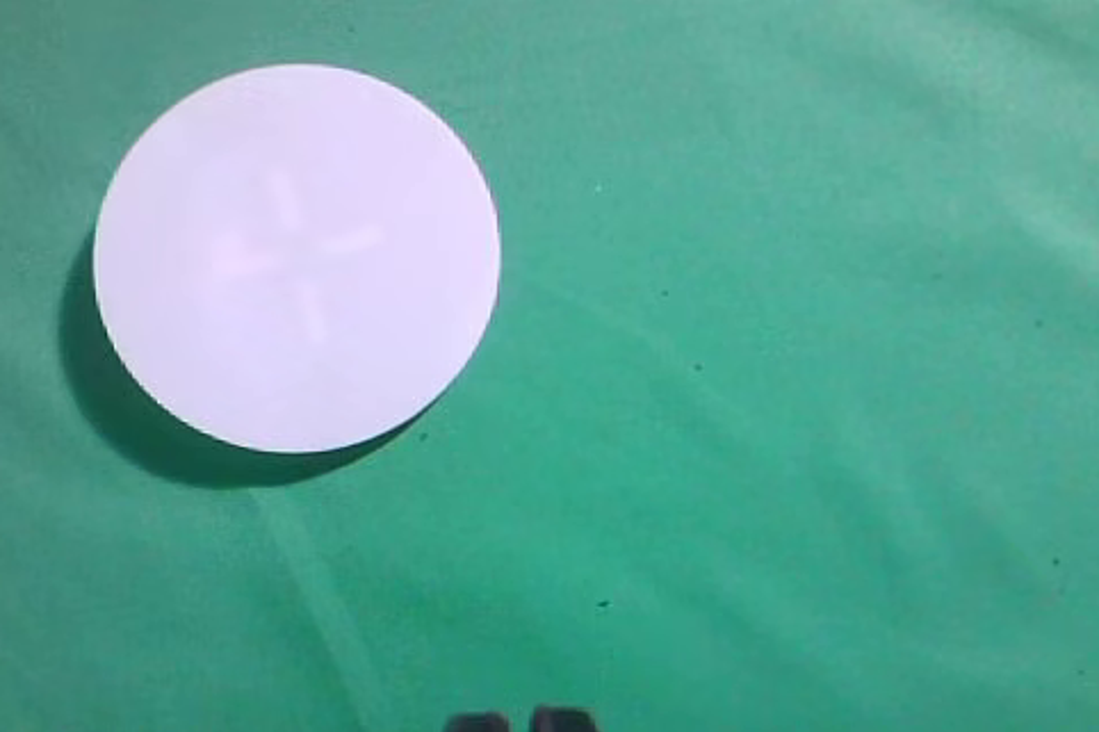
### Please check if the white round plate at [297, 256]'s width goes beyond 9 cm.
yep

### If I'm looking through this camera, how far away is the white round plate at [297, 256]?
Looking through the camera, the white round plate at [297, 256] is about 13.0 in away.

